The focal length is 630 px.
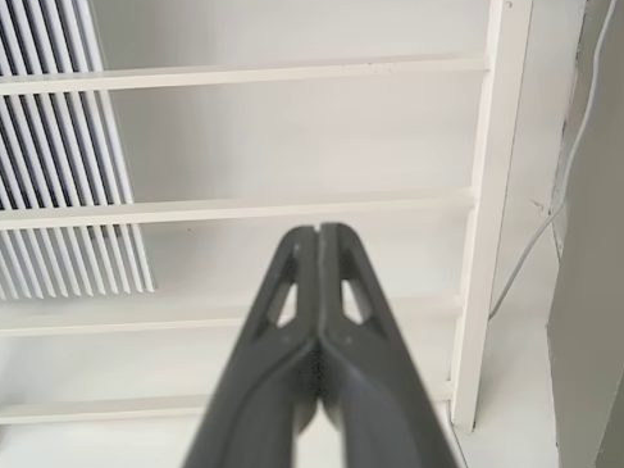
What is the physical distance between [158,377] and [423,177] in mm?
553

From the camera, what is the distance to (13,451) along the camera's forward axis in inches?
40.71

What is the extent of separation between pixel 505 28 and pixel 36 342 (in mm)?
888

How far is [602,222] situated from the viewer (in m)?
0.76

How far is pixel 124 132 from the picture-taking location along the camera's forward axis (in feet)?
2.85

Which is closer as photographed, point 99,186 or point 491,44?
point 491,44

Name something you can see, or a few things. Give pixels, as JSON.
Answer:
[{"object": "thin cable", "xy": [595, 78]}]

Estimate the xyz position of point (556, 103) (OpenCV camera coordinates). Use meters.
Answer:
(0.333, -0.178, 0.854)

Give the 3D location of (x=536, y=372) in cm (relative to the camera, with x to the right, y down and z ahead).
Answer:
(37.7, 23.3, 108.4)

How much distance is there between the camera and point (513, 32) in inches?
26.74

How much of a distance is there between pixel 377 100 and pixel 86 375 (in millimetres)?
664

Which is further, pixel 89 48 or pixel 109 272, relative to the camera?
pixel 109 272

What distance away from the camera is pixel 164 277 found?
1.05 meters

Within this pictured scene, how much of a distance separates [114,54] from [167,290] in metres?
0.41

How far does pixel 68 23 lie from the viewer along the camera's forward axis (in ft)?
2.40

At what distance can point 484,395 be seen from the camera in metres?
1.09

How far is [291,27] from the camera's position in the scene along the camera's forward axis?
2.683 ft
